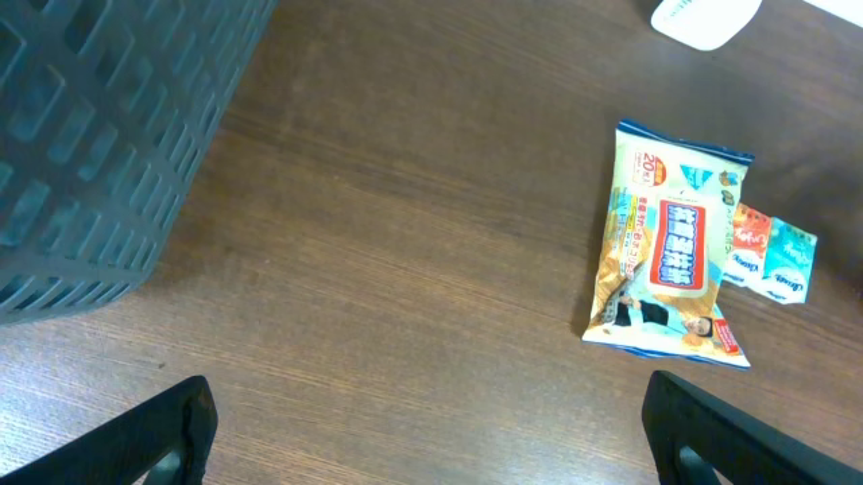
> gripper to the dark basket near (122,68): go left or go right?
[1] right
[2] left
2
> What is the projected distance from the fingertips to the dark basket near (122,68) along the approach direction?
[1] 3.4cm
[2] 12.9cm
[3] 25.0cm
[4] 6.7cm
2
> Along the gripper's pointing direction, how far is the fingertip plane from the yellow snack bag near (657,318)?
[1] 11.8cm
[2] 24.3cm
2
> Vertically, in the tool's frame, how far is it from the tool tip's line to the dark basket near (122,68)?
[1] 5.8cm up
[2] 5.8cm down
1
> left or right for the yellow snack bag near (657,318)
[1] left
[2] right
2
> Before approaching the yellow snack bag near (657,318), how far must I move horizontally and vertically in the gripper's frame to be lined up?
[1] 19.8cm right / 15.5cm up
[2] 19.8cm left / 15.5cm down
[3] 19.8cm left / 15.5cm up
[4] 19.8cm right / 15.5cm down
4
